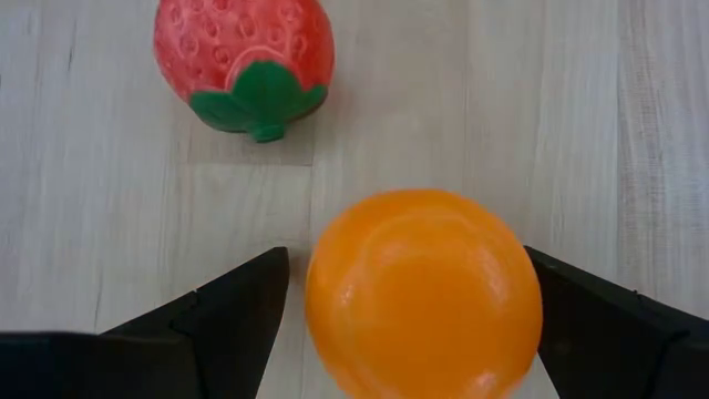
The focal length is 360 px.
With the gripper as reference, the strawberry sits to the left.
To line the gripper up with the strawberry in its own frame, it must move 6.0 cm up.
The orange toy fruit located at 424,297 sits 4.3 cm from the gripper's fingertips.
